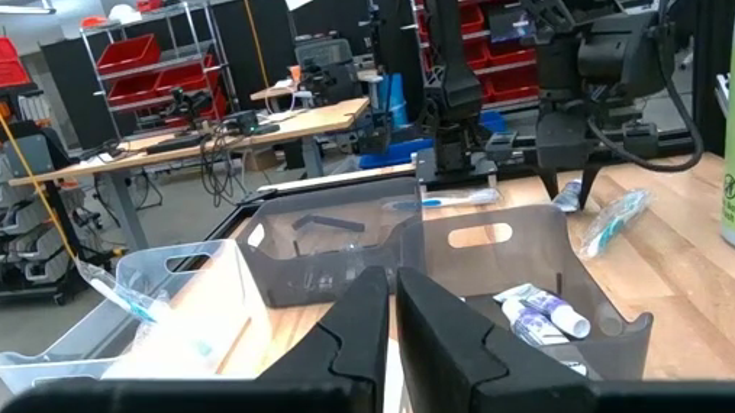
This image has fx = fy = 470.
Question: So how far away from us is the spot at pixel (370, 155) in this picture, in inches? Round it. Just the number.
Answer: 100

Question: Is distance camera to the spot at pixel (295, 334) smaller than 10 inches? Write 1 for yes and 0 for no.
Answer: 0

Question: How far away from the viewer does the spot at pixel (660, 129) sit, in inches? Round it. Just the number.
Answer: 30

Question: What distance separates the spot at pixel (461, 158) from the camera, in inches? Round it. Just the number.
Answer: 29

Question: How far into the scene is the spot at pixel (695, 34), counting from the camera, in inches? Round it. Just the number.
Answer: 26

Question: Guess how far the spot at pixel (373, 352) is from the lens. Give it in inches. Round it. Just the number.
Answer: 3

